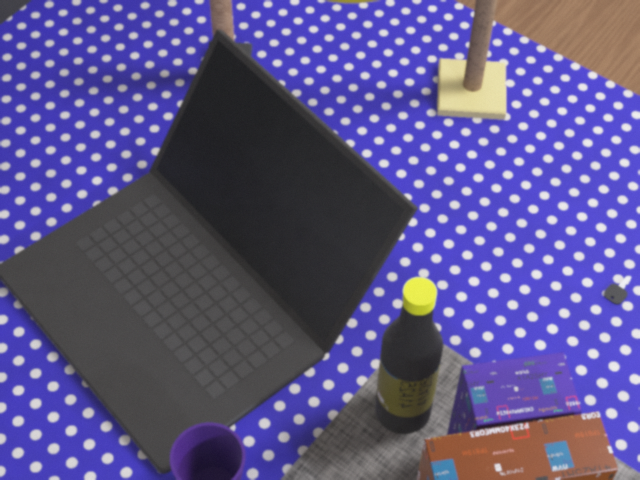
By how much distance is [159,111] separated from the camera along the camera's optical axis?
1510mm

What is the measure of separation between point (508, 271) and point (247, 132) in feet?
1.111

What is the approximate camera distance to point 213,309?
1.326m

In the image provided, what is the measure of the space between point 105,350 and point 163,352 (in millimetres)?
63

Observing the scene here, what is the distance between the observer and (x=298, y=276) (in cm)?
130.9

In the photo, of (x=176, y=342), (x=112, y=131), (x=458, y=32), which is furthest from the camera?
(x=458, y=32)

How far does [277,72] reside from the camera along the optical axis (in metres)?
1.550

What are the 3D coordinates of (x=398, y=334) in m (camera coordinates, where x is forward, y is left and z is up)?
(1.127, -0.074, -0.089)

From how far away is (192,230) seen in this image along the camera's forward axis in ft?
4.558

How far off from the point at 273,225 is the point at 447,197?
0.236 meters

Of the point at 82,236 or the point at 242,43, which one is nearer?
the point at 82,236

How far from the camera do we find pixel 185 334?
1307 millimetres

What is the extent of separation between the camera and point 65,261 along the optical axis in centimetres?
136.3

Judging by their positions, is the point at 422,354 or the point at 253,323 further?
the point at 253,323

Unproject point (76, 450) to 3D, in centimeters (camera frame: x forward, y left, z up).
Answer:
(124.1, 25.3, -21.8)

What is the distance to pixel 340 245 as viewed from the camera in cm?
126.8

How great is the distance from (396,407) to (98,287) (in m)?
0.371

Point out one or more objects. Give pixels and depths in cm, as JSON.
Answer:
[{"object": "laptop", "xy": [214, 259], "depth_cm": 136.5}, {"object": "key", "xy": [617, 292], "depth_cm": 135.7}]
